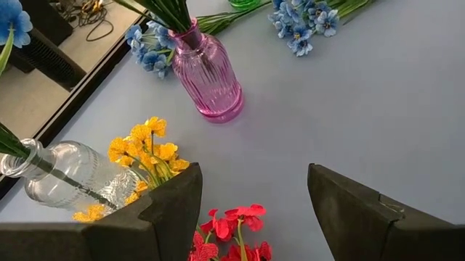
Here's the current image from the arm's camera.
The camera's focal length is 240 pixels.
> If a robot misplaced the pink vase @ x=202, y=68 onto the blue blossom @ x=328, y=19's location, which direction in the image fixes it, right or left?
left
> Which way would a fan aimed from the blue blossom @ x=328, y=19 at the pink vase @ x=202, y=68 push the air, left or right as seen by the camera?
left
